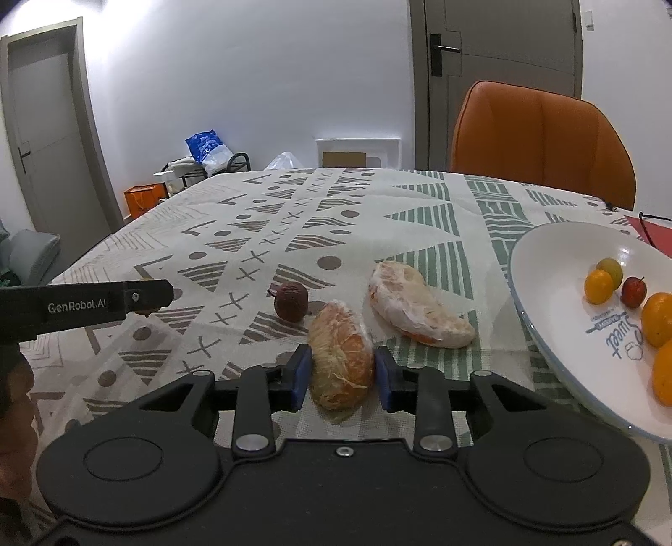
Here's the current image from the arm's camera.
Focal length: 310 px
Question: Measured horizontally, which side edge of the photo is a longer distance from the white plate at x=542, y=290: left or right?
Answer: left

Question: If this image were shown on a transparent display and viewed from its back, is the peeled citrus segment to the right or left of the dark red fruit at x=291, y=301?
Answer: left

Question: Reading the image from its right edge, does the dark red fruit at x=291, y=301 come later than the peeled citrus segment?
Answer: yes

